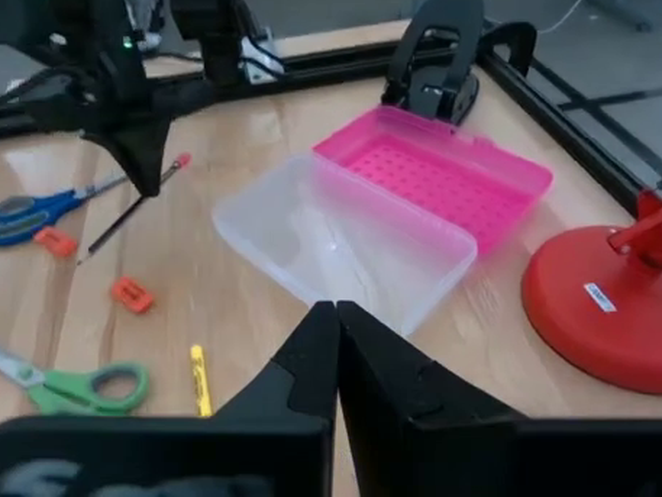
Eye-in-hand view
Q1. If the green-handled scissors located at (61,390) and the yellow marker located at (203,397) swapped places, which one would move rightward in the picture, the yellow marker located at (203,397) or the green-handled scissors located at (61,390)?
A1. The green-handled scissors

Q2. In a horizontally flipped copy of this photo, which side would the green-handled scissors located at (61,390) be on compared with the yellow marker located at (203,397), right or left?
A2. Right

